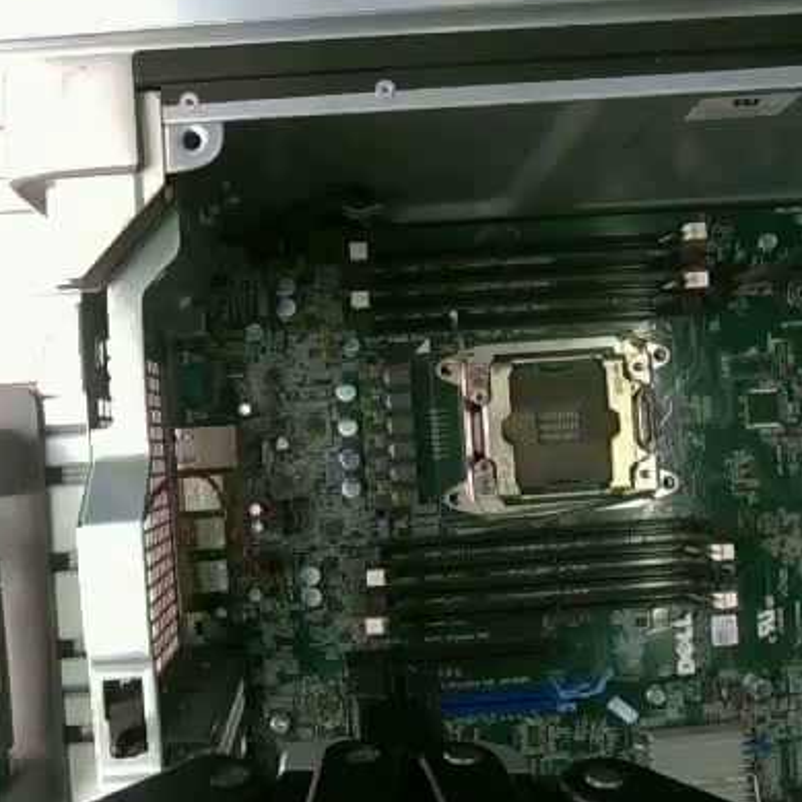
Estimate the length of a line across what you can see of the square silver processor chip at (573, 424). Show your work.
Physical size ≈ 8.3 cm
Endpoints: (464, 431), (653, 419)
Size in the image = √((653 − 464)² + (431 − 419)²) = 189 px
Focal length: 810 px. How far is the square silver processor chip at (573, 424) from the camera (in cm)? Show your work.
Depth = focal length × physical size ÷ size in the image = 810 × 8.3 ÷ 189 = 35.6 cm
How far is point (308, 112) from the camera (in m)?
0.21
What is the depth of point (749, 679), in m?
0.36
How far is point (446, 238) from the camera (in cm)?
35.5
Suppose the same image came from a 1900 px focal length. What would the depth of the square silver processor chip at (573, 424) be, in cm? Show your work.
Depth = focal length × physical size ÷ size in the image = 1900 × 8.3 ÷ 189 = 83.4 cm
